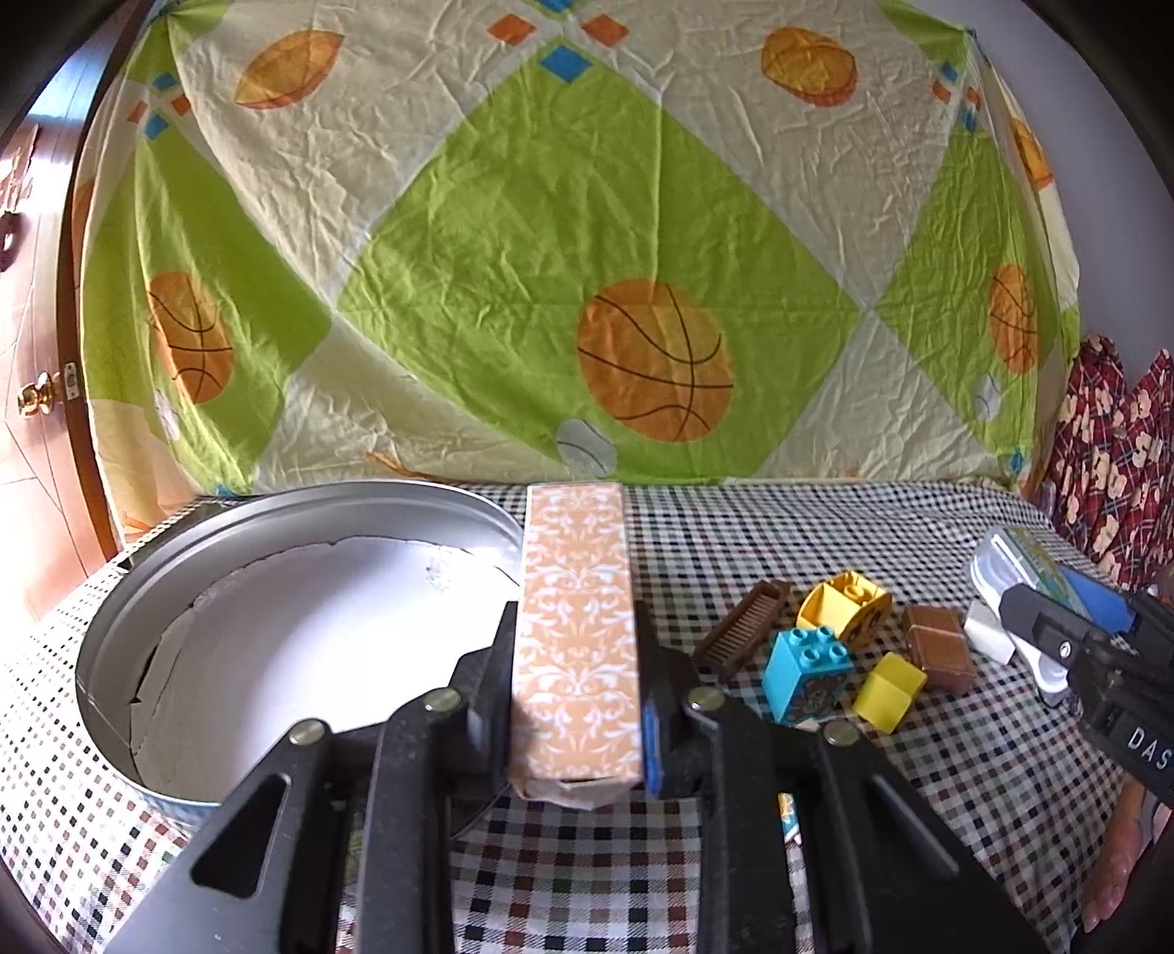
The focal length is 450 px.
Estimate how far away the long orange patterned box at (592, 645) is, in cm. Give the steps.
Actual size ~ 2.5 cm
Endpoints: (514, 648), (637, 644)
Size in pixels = sqrt((637 - 514)**2 + (648 - 644)**2) = 123 px
Distance = focal length * actual size / size in pixels = 450 * 2.5 / 123 = 9.1 cm
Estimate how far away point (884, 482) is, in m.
0.463
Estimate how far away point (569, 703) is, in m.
0.079
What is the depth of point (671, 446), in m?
0.446
